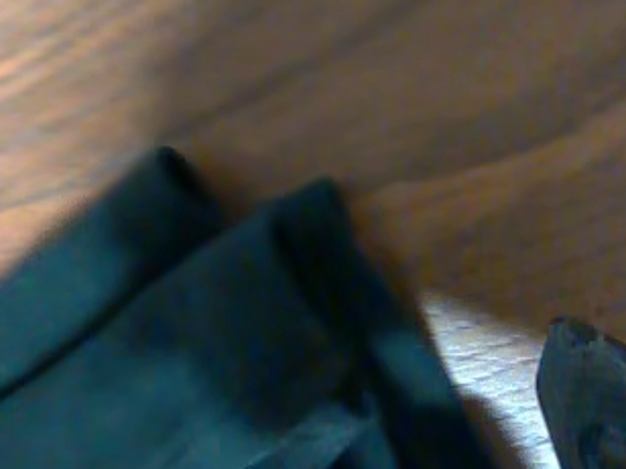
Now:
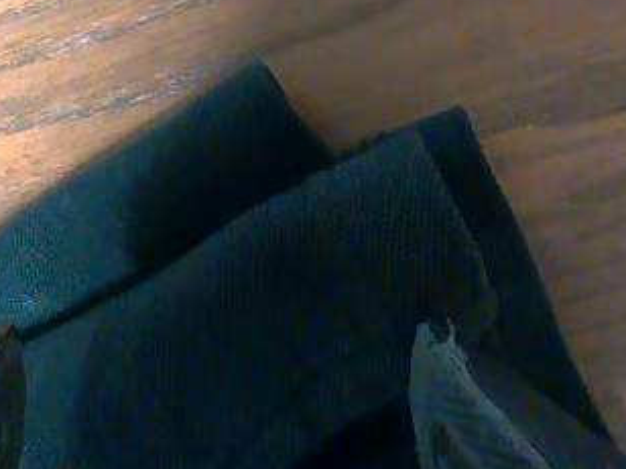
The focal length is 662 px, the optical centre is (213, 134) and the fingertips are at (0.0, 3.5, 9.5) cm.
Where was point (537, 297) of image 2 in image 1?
[407, 338]
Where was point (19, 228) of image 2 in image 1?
out of view
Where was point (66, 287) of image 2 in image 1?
[23, 353]
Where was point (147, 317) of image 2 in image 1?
[77, 379]
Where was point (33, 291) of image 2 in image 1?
[4, 355]
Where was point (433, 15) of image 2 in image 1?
[314, 89]
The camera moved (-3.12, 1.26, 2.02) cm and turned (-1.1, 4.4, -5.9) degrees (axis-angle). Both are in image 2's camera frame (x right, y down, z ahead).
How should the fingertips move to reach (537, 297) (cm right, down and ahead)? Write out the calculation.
Match in image 1: (407, 338)
Lens distortion: small
Without the rotation = (407, 338) rotated by (1.1, -4.4, 5.9) degrees = (331, 336)
Disparity in x = 331 - 537 = -206 px
Pixels from centre = 331 - 213 = 118 px
Depth = (focal length × move right - pixels from centre × move ahead) / disparity = (662 × (-3.12) - 118 × 2.02) / (-206) = (-2065.44 - 238.36) / (-206) = -2303.8 / (-206) = 11.2 cm
Right of the camera = (x - centre x) × depth / focal length = (537 - 213) × 11.2 / 662 = 5.5 cm
Down from the camera = (y - centre y) × depth / focal length = (297 - 134) × 11.2 / 662 = 2.8 cm
Offset = (right, down, depth) - fingertips = (5.5, 2.8, 11.2) - (0.0, 3.5, 9.5) = (5.5, -0.7, 1.7) cm
Between the fingers? no
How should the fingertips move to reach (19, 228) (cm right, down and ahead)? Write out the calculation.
Match in image 1: out of view, so can't triangulate
Depth by eye ≈ 14.4 cm
Right of the camera = (x - centre x) × depth / focal length = (19 - 213) × 14.4 / 662 = -4.2 cm
Down from the camera = (y - centre y) × depth / focal length = (228 - 134) × 14.4 / 662 = 2.0 cm
Offset = (right, down, depth) - fingertips = (-4.2, 2.0, 14.4) - (0.0, 3.5, 9.5) = (-4.2, -1.5, 4.9) cm
Between the fingers? no
